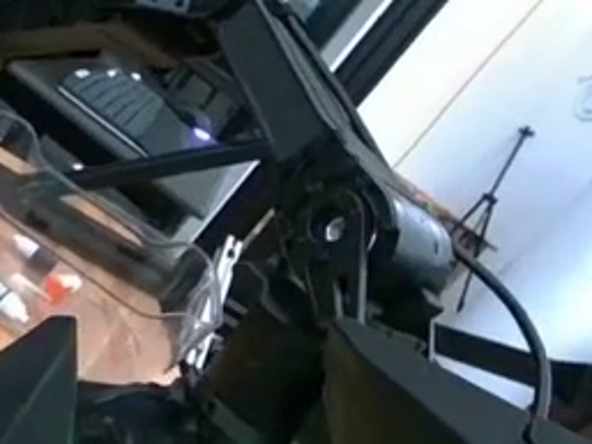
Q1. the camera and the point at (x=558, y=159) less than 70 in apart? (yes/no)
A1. No.

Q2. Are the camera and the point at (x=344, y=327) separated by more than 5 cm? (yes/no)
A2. Yes.

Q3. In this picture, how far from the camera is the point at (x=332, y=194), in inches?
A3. About 14.5 in.

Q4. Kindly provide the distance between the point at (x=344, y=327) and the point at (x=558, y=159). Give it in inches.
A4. About 146.3 in.

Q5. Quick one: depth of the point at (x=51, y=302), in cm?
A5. About 64.5 cm.

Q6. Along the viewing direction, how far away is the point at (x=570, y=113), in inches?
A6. About 140.4 in.

